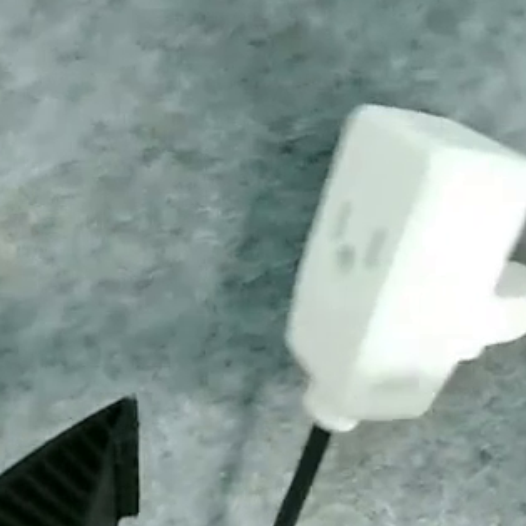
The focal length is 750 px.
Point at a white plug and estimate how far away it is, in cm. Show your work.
Pixel: (406, 288)
Edges: (346, 126), (469, 358)
Apparent size = sqrt((469 - 346)**2 + (358 - 126)**2) = 263 px
True size ~ 4.6 cm
Depth = focal length * true size / apparent size = 750 * 4.6 / 263 = 13.1 cm
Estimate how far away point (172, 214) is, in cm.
14.3
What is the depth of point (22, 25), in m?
0.129
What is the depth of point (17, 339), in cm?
15.5
